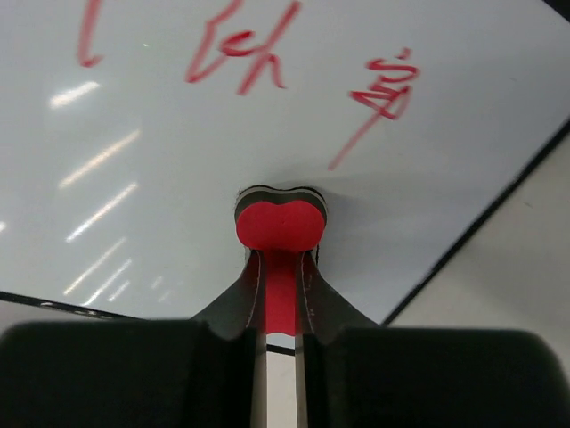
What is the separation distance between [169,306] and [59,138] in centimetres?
9.8

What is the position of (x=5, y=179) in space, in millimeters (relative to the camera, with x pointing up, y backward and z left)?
(16, -142, 116)

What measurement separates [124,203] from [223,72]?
0.073 metres

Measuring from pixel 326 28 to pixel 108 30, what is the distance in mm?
77

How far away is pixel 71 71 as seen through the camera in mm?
124

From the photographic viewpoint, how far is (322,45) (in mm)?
129

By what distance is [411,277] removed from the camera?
0.655 ft

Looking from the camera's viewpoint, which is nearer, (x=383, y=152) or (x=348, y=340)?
(x=348, y=340)

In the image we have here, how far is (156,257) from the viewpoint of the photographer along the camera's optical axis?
0.563 ft

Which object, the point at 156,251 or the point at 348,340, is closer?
the point at 348,340

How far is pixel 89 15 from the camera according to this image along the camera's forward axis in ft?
0.379

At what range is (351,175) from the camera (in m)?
0.157

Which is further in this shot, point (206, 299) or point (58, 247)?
point (206, 299)

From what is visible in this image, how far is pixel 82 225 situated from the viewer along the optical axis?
0.517 ft

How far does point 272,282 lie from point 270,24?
9.9 centimetres

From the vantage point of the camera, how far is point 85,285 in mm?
174

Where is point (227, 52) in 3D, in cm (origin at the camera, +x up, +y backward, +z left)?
(6.1, -12.7, 2.2)

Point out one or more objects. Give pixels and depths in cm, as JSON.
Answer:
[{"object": "whiteboard", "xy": [267, 134], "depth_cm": 14.5}]
